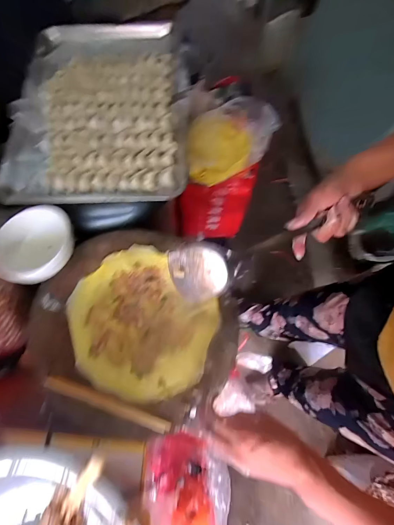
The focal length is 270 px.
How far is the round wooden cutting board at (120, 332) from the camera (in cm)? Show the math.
Endpoints: (26, 330), (238, 330)
Physical size ≈ 39.4 cm
Size in the image = 238 - 26 = 212 px
Depth = focal length * physical size / size in the image = 270 * 39.4 / 212 = 50.2 cm
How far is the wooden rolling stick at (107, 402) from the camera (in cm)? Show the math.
Endpoints: (44, 379), (170, 428)
Physical size ≈ 22.5 cm
Size in the image = sqrt((170 - 44)^2 + (428 - 379)^2) = 135 px
Depth = focal length * physical size / size in the image = 270 * 22.5 / 135 = 45.0 cm
